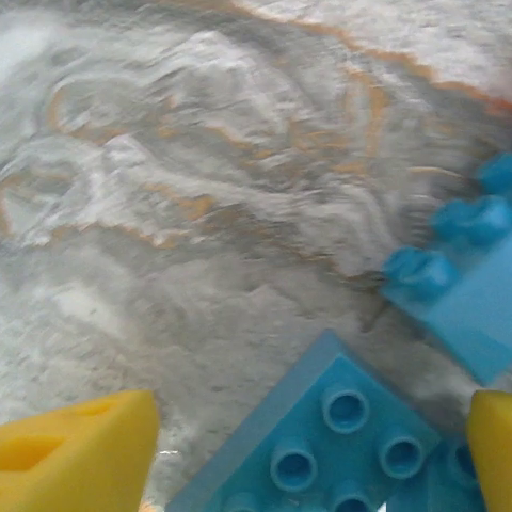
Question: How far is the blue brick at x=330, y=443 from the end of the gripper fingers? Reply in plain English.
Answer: The distance separating the blue brick at x=330, y=443 from the fingertips is 0.007 m.

